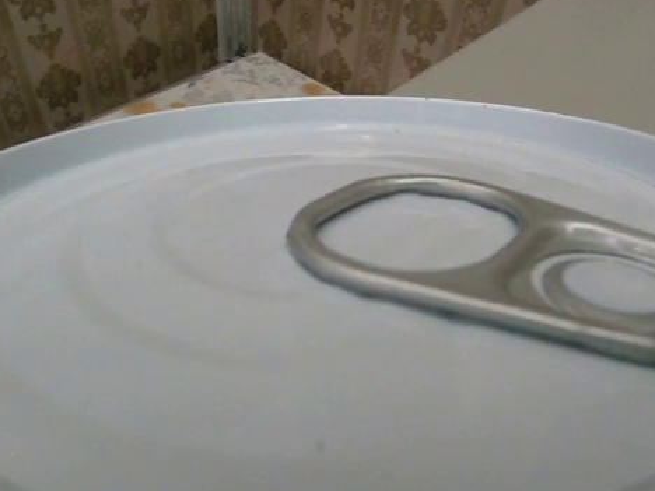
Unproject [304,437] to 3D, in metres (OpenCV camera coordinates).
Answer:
(-0.004, 0.037, 0.107)

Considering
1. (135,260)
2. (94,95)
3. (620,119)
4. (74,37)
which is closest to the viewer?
(135,260)

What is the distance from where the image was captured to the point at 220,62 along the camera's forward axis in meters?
0.991

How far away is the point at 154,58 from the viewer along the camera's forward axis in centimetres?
87.8

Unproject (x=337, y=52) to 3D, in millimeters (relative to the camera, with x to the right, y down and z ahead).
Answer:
(17, -306, 850)

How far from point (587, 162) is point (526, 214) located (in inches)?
1.74

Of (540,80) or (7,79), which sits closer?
(540,80)

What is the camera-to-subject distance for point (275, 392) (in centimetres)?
11.3

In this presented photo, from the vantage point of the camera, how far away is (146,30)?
838 millimetres

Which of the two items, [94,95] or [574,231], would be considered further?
[94,95]

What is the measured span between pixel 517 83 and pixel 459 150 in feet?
0.202

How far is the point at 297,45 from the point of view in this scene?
2.951 ft

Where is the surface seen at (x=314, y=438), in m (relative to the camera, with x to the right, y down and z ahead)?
(-0.003, 0.037, 0.107)

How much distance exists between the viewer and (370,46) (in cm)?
80.2

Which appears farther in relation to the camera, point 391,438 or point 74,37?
point 74,37

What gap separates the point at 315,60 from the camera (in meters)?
0.891

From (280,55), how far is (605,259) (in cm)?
87.1

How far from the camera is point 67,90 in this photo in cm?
79.3

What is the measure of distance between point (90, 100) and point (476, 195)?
0.812 meters

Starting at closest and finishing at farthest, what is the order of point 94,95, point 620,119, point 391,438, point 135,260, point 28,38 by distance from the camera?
point 391,438 < point 135,260 < point 620,119 < point 28,38 < point 94,95

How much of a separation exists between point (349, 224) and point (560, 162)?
82 millimetres

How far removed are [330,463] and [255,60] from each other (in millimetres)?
892

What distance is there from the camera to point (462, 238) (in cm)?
15.2
